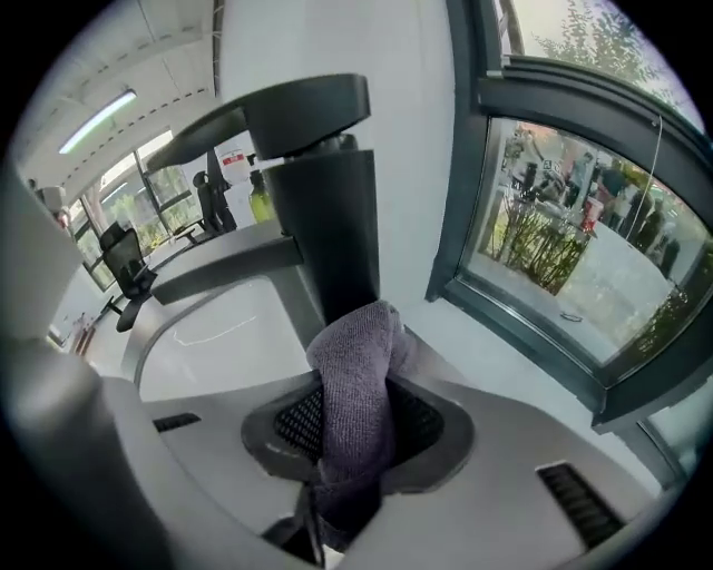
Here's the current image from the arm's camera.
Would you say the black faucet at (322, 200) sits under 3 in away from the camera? yes
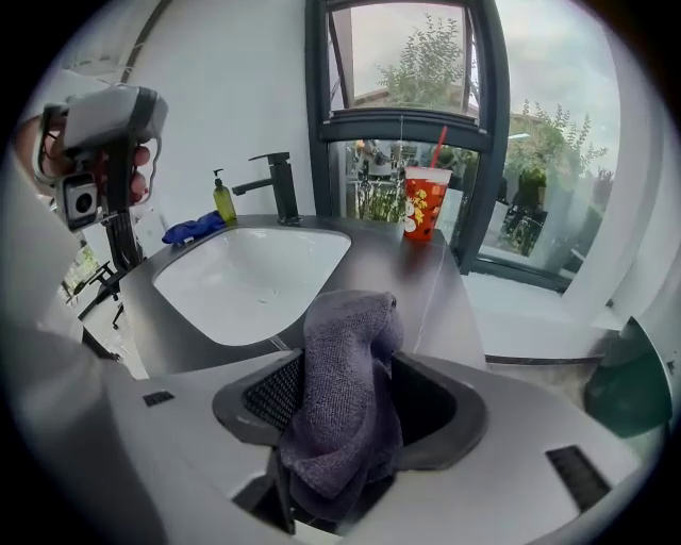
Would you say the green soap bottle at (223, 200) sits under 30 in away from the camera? yes
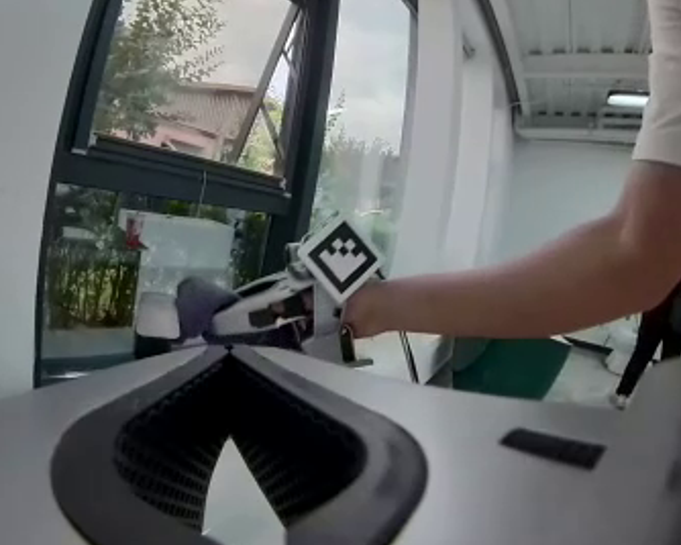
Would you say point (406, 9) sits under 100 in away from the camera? yes
